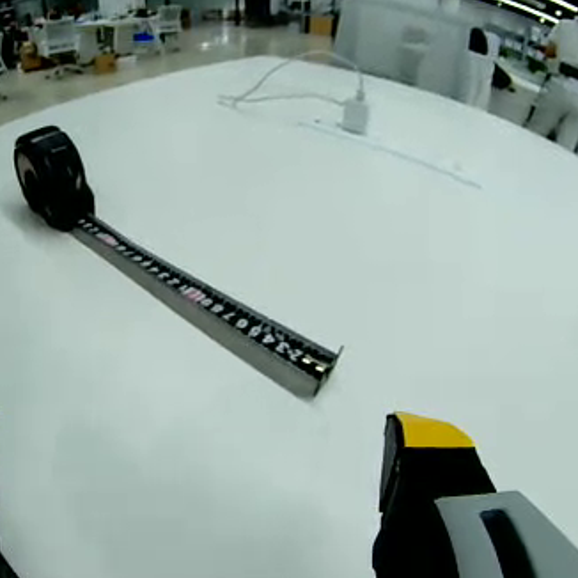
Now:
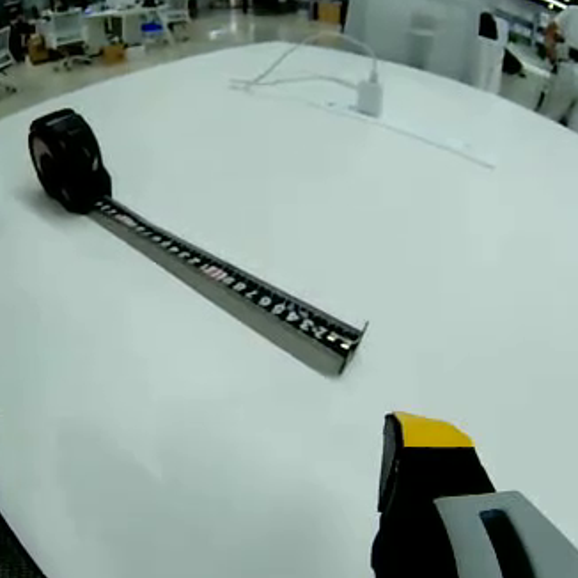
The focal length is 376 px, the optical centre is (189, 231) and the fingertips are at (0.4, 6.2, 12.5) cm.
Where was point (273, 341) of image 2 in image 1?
[249, 362]
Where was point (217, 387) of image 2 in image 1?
[193, 406]
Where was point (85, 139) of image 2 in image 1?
[69, 157]
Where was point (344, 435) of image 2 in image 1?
[321, 453]
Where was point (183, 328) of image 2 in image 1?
[161, 348]
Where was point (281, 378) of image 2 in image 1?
[256, 398]
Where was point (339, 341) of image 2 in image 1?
[314, 364]
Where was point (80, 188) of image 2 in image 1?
[63, 207]
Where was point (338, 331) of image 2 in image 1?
[314, 354]
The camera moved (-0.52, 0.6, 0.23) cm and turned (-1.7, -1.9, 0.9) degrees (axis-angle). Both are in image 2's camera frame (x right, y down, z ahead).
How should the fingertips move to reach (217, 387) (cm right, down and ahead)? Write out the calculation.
Same point in image 1: (193, 406)
Lens distortion: too large to triangulate
Estimated depth ≈ 17.9 cm
Right of the camera ≈ 1.4 cm
Down from the camera ≈ 7.9 cm
From the fingertips = (right, down, depth) − fingertips = (1.4, 7.9, 17.9) − (0.4, 6.2, 12.5) = (1.0, 1.7, 5.4) cm
Would the fingertips close on that exact spot? no
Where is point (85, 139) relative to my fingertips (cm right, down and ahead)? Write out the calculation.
Same point in image 1: (69, 157)
Lens distortion: small
Without the rotation = (69, 157) rotated by (1.7, 1.9, -0.9) degrees = (81, 148)
Parallax in y = 148 − 139 = 9 px, too small to triangulate
Estimated depth ≈ 31.0 cm
Right of the camera ≈ -8.9 cm
Down from the camera ≈ -8.0 cm
From the fingertips = (right, down, depth) − fingertips = (-8.9, -8.0, 31.0) − (0.4, 6.2, 12.5) = (-9.3, -14.2, 18.5) cm
Would the fingertips close on that exact spot? no
